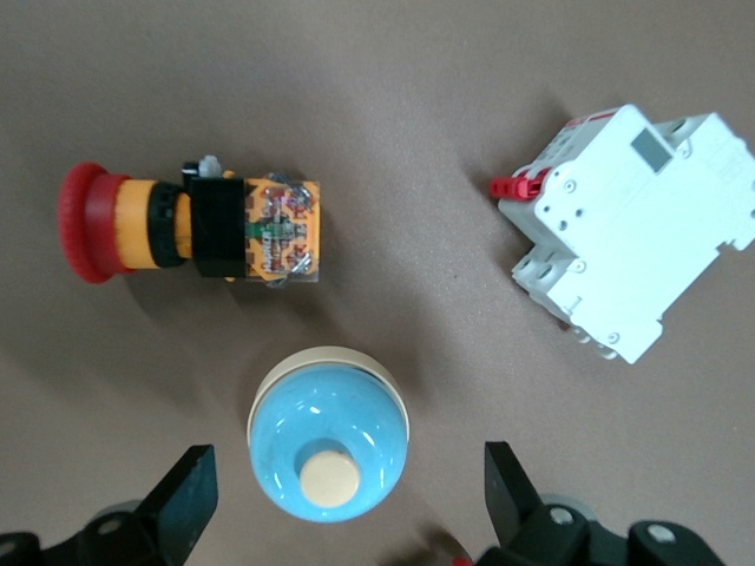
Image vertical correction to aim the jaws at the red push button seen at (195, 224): up
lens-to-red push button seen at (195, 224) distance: 13.8 cm
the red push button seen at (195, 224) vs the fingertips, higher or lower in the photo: higher
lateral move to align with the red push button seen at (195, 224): 4.5 cm left
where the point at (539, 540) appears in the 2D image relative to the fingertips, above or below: below
